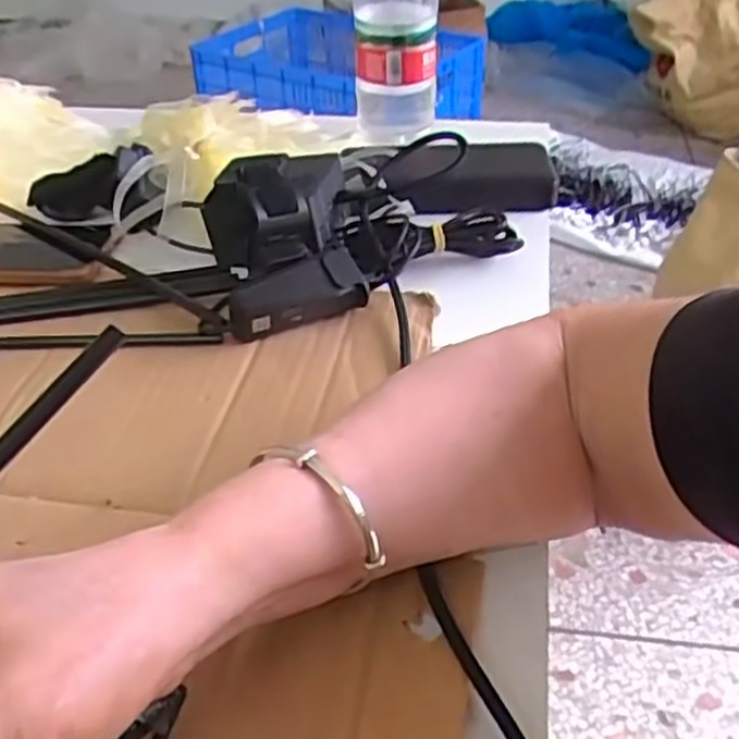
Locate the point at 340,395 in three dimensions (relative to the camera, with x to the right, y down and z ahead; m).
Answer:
(-0.015, 0.013, 0.424)

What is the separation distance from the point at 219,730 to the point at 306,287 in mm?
236

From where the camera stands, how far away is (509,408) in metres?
0.32

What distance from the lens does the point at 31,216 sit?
605mm

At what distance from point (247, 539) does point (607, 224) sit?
81.29 inches

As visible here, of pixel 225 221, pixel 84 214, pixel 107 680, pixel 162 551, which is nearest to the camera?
pixel 107 680

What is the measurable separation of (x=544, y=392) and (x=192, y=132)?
0.41 m

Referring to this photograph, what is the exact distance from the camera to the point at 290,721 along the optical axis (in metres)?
0.29

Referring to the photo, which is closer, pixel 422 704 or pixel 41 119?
pixel 422 704

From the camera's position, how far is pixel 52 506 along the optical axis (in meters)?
0.37

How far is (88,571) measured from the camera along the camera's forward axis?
23.3cm

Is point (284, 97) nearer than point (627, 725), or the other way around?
point (627, 725)

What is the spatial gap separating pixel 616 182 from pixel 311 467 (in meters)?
2.34

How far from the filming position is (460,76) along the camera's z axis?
7.095 feet

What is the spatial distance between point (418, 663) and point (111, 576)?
0.418 ft

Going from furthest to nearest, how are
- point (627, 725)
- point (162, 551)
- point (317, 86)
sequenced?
1. point (317, 86)
2. point (627, 725)
3. point (162, 551)

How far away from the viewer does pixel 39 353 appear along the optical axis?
1.499ft

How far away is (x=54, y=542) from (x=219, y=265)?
216 millimetres

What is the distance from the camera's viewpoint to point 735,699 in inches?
45.24

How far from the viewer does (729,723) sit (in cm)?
112.3

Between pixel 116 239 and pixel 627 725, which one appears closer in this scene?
pixel 116 239

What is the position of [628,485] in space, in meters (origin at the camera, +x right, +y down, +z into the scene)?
(0.103, 0.046, 0.336)

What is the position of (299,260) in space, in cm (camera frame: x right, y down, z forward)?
(-4.0, -6.2, 46.7)
